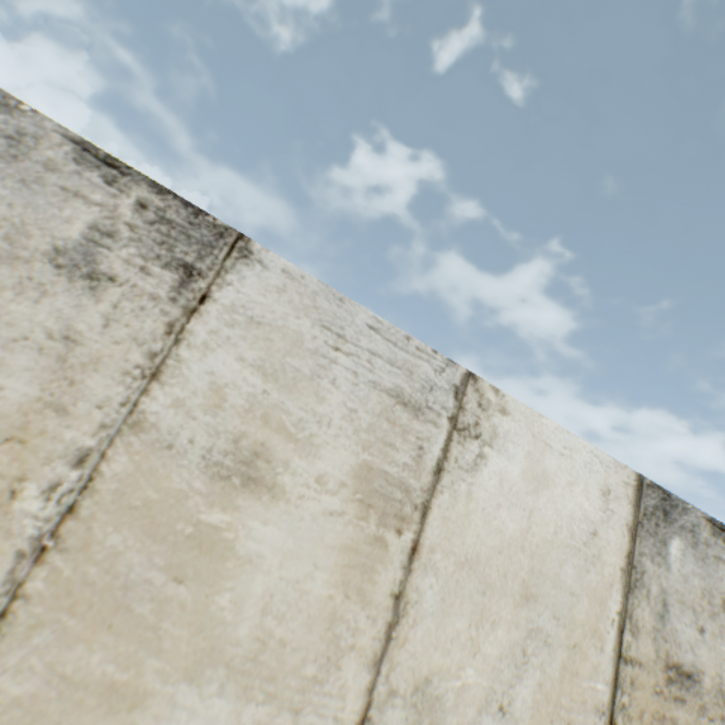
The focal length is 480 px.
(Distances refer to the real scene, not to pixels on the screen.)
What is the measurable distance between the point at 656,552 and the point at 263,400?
225 cm

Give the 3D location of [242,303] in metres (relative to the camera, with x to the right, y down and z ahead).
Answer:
(-0.46, -0.24, 1.90)

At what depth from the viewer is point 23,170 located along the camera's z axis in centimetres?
166

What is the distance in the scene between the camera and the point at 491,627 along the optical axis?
6.88 feet

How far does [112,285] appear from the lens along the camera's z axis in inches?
67.7

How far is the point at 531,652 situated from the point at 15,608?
1.93 meters

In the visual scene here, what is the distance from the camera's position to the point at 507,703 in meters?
2.07

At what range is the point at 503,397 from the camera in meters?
2.34

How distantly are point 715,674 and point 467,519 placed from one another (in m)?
1.78

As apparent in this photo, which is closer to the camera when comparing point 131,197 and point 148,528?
point 148,528

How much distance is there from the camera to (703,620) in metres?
2.63

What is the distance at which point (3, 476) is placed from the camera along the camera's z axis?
4.98 feet

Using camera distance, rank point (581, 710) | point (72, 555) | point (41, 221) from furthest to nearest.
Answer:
point (581, 710), point (41, 221), point (72, 555)

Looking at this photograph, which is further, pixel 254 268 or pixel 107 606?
pixel 254 268

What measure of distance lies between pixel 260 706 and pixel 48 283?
1.56 metres

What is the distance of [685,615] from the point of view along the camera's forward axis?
8.48ft

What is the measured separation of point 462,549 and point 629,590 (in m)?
1.04

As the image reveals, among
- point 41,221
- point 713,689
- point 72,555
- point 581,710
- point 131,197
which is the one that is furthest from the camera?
point 713,689

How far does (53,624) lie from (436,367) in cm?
161

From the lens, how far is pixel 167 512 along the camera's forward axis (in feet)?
5.50

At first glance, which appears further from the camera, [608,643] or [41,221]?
[608,643]

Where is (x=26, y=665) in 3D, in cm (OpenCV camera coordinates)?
(-94, 84, 147)

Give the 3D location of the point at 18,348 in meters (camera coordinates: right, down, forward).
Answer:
(-1.08, -0.05, 1.58)
